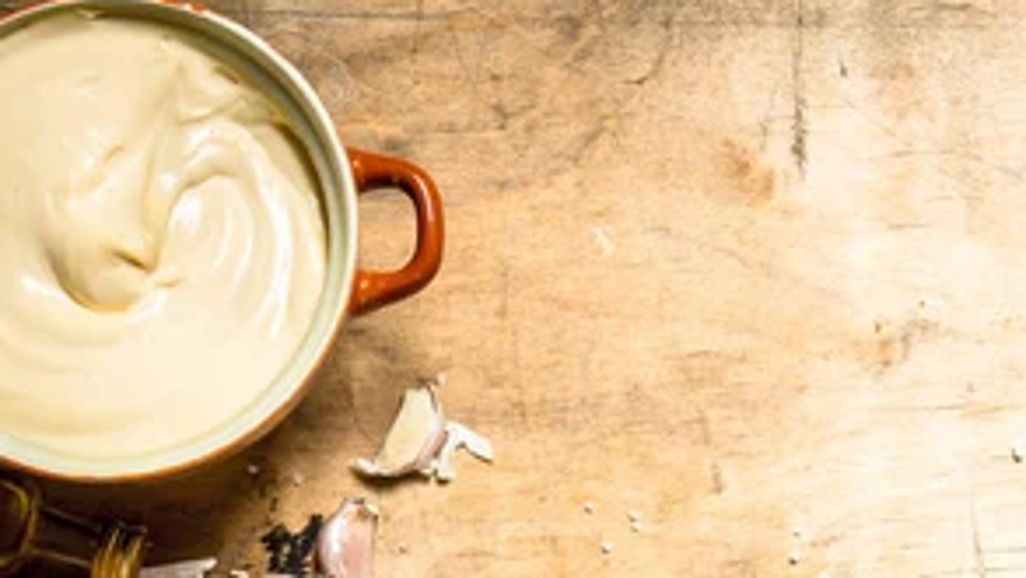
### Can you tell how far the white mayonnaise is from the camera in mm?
716

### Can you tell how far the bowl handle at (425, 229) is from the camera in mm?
720

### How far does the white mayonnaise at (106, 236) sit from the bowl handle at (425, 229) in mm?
89

